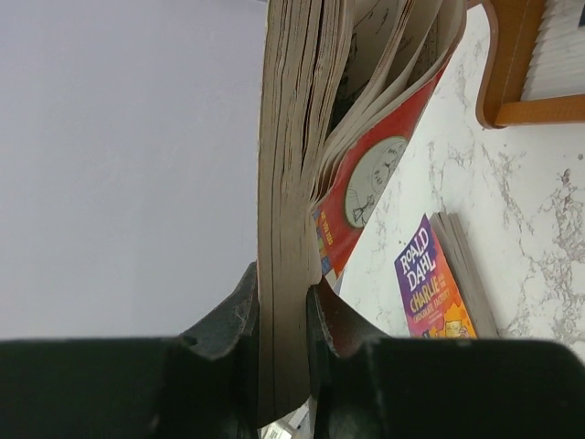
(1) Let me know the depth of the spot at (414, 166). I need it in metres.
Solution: 0.512
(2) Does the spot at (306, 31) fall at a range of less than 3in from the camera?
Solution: nope
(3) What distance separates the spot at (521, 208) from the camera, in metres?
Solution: 0.332
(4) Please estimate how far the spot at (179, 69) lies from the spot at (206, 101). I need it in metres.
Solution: 0.066
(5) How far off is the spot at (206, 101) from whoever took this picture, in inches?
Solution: 25.0
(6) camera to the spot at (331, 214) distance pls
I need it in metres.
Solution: 0.157
